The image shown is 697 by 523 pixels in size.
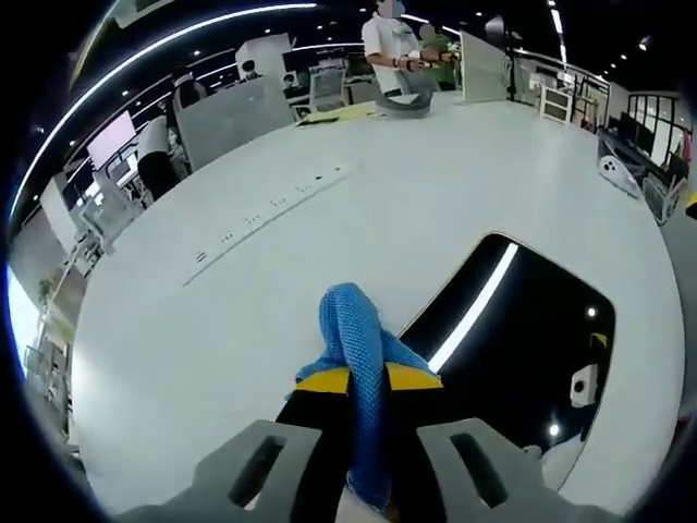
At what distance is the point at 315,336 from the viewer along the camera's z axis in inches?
6.11

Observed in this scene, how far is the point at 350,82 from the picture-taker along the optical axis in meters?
3.66

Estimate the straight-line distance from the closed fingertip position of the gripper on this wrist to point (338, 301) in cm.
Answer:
3.3

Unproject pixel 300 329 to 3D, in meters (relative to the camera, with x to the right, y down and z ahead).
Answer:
(-0.045, 0.046, 0.160)

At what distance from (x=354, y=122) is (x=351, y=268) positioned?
558 mm

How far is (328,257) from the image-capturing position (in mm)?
206

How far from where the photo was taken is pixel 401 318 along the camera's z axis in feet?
0.51

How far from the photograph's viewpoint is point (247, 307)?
0.18 metres

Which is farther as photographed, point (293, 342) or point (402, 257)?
point (402, 257)

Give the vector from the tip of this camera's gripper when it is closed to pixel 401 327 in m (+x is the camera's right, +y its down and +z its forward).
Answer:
(0.029, -0.010, 0.026)

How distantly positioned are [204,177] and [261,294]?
55.9 cm

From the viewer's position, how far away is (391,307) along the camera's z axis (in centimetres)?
16.2

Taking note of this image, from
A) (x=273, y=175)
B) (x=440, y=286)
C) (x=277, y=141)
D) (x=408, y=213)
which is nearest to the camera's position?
(x=440, y=286)

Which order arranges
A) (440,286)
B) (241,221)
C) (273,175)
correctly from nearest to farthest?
(440,286) < (241,221) < (273,175)

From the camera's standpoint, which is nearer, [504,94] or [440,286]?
[440,286]

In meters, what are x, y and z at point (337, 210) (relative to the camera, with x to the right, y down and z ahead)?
(-0.028, -0.063, 0.255)

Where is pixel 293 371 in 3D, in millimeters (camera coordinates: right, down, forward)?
(-46, 70, 139)

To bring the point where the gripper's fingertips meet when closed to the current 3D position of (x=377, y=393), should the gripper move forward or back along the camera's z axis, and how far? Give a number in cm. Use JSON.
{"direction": "back", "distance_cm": 3.6}

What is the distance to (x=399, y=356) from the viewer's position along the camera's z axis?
0.382 feet

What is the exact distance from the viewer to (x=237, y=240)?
0.25 m

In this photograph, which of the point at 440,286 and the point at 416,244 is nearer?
the point at 440,286

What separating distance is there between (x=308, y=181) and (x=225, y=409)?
30.7 centimetres

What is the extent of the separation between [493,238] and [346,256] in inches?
5.40

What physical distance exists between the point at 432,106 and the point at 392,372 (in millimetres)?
919

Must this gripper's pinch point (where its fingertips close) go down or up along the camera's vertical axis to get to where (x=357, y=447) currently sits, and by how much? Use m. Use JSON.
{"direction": "down", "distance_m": 0.027}

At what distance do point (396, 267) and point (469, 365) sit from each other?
9.7 cm

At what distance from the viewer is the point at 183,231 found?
306 mm
